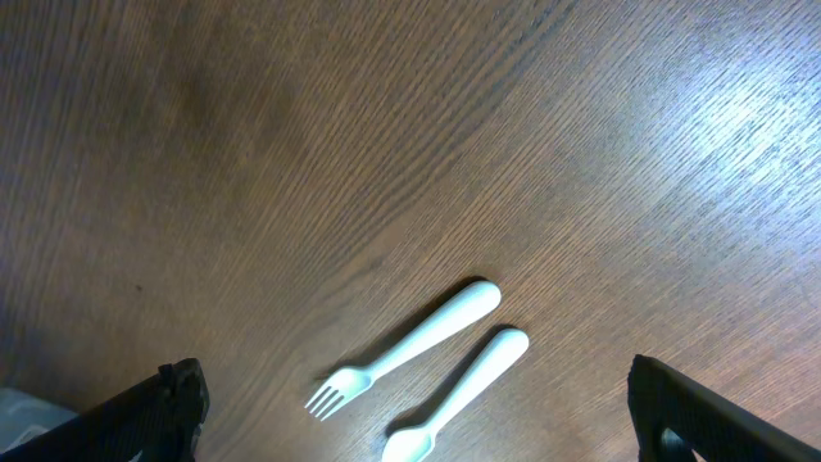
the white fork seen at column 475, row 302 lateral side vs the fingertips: right
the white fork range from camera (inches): 9.7
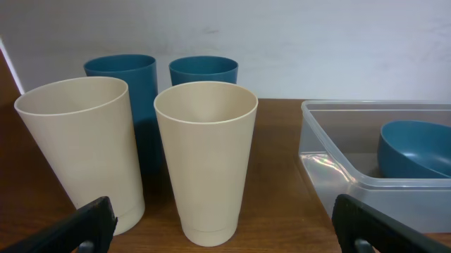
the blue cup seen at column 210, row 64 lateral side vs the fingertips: left
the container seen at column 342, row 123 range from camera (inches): 15.2
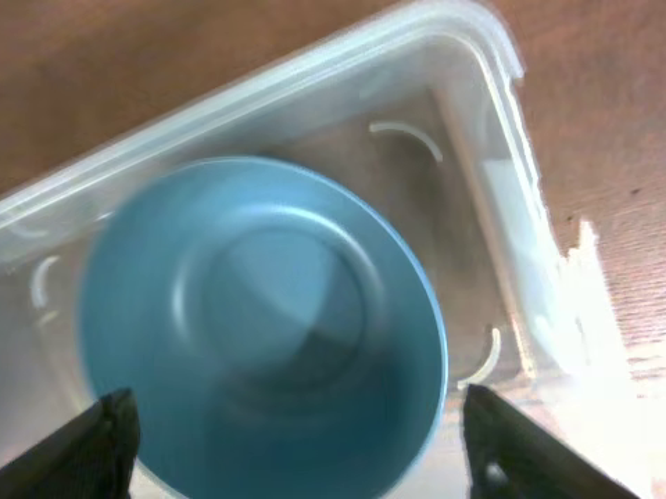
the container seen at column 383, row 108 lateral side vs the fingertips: right
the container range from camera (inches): 8.9
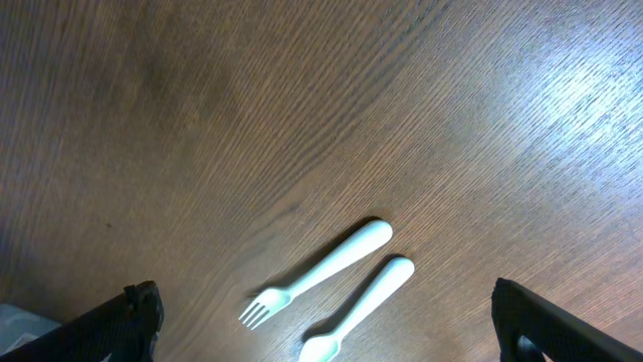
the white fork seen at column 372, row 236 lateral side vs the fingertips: right
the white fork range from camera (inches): 9.7
